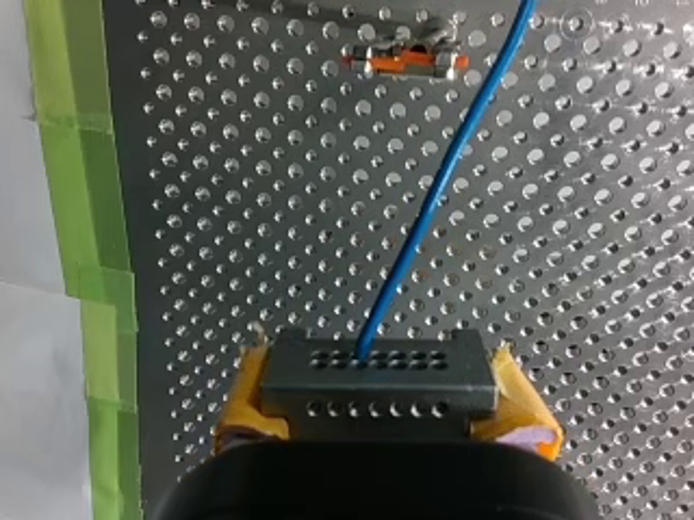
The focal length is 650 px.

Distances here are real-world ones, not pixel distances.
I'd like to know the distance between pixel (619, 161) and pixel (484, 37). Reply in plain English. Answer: Approximately 101 millimetres.
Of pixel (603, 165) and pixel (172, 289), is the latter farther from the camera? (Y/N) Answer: Y
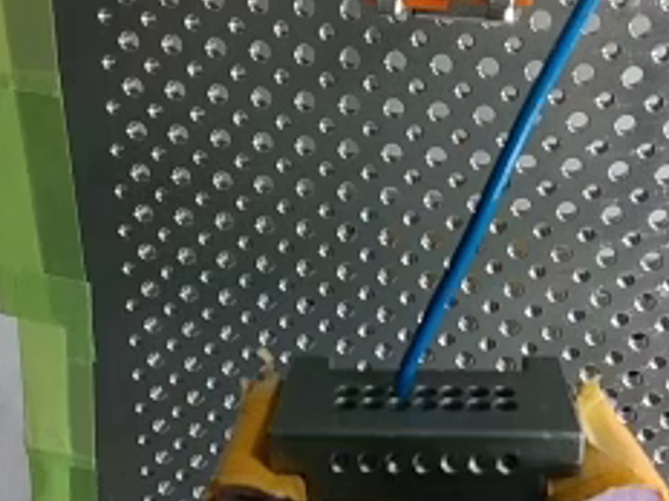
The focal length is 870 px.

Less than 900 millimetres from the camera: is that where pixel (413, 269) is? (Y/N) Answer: Y
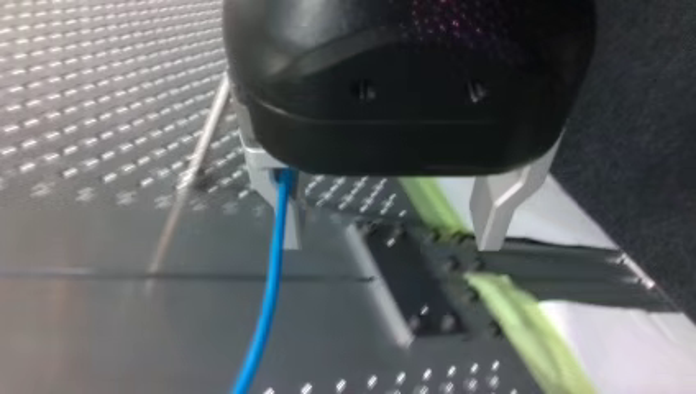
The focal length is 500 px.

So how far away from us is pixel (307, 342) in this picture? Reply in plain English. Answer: I'd say 261 millimetres.
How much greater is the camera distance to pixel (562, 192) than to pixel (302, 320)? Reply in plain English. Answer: Pixel (562, 192) sits 393 millimetres further back.
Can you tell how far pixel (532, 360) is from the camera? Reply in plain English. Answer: Roughly 339 millimetres.
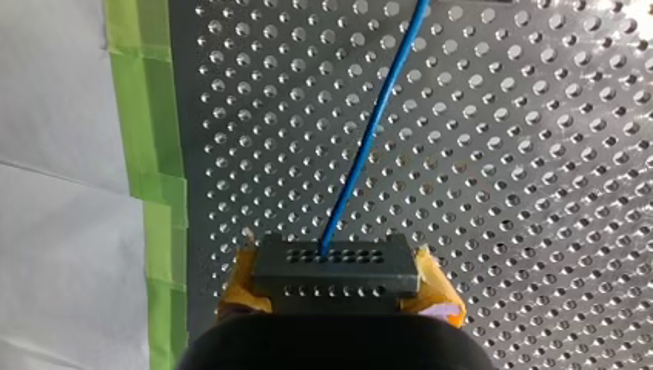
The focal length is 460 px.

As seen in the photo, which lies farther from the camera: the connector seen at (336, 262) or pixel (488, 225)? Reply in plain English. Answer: My answer is pixel (488, 225).
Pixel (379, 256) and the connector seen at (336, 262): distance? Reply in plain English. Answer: It comes to 11 millimetres.
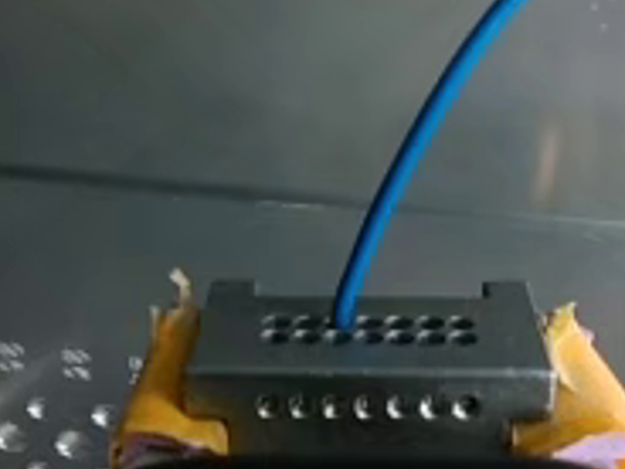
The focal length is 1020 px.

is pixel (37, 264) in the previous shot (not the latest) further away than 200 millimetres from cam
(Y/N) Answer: Y
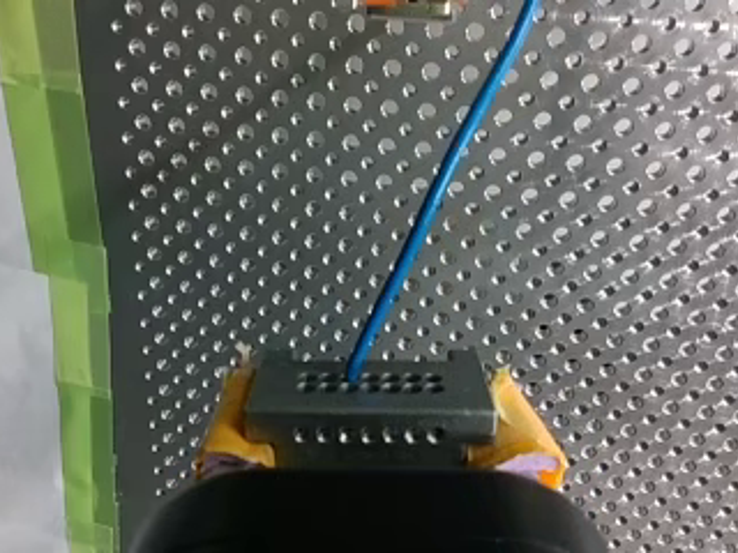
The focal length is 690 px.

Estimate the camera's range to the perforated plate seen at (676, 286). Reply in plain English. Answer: 386 millimetres, roughly.
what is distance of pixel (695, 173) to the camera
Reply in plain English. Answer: It's roughly 365 millimetres from the lens.
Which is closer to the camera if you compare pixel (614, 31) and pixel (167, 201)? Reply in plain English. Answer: Pixel (614, 31), I think.
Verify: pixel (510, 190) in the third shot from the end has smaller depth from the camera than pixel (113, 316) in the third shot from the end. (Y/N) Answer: Y
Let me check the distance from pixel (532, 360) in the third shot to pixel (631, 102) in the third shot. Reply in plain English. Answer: About 460 millimetres, straight-line.
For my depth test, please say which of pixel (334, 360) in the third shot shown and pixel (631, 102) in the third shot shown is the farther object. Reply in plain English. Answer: I think pixel (631, 102) in the third shot shown.
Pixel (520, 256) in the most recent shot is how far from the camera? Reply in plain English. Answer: Its depth is about 393 millimetres.
